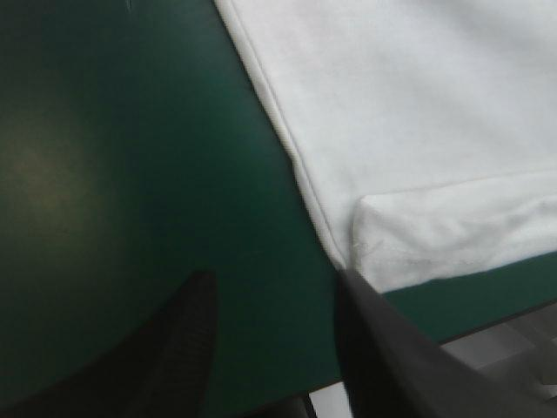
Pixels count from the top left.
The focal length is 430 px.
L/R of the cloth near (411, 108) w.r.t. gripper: Right.
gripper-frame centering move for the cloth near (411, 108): 0.050 m right and 0.042 m up.
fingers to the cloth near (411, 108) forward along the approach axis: 0.060 m.
